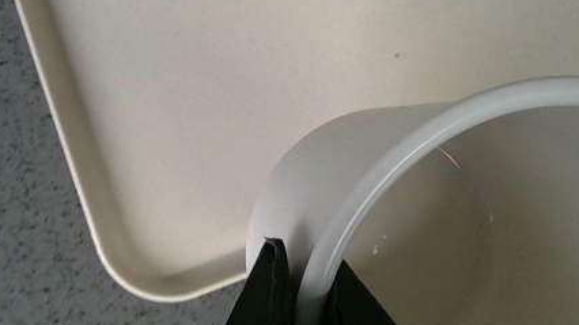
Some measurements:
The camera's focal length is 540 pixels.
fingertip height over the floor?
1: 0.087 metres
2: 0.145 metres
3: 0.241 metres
2

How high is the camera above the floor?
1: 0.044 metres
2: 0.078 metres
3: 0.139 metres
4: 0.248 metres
4

